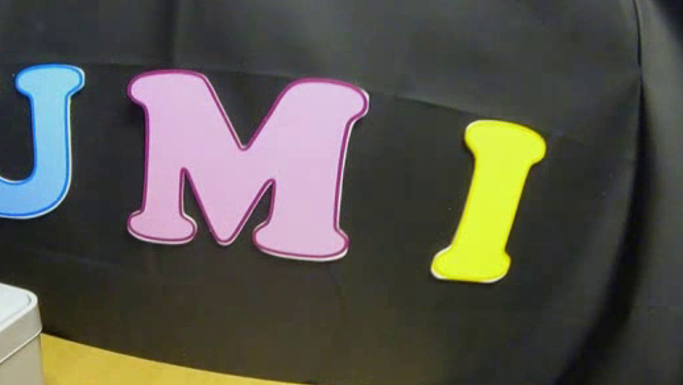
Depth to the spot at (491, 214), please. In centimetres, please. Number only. 65.7
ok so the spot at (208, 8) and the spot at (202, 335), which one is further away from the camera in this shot spot at (202, 335)
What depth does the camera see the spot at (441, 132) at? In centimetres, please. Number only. 62.2
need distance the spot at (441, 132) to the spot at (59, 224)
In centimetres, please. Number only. 65.2
